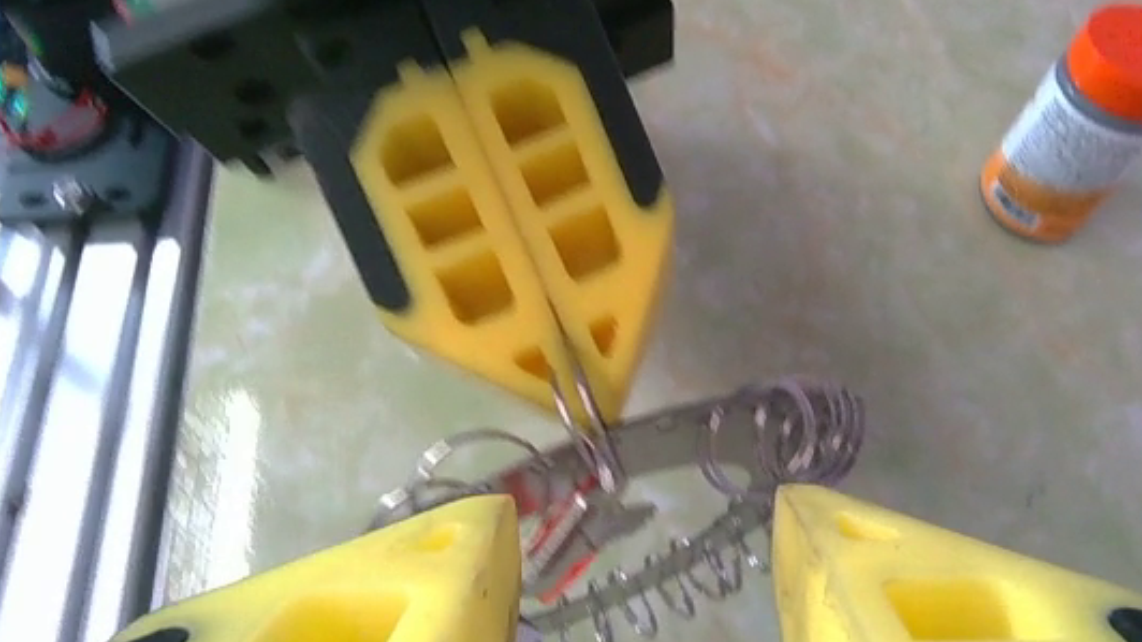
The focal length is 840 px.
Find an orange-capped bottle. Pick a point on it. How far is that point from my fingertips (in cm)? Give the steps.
Where the fingertips would meet: pixel (646, 531), depth ~ 9.3 cm
Orange-capped bottle: pixel (1136, 63), depth ~ 32.5 cm
Ahead = object depth - fingertip depth = 32.5 - 9.3 = 23.2 cm
Right of the fingertips ~ 19.7 cm
Down from the fingertips ~ -9.1 cm
Total distance = sqrt(ahead**2 + right**2 + down**2) = sqrt(23.2**2 + 19.7**2 + (-9.1)**2) = 31.8 cm
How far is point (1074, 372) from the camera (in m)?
0.368
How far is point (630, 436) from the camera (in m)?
0.140
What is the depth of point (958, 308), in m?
0.383
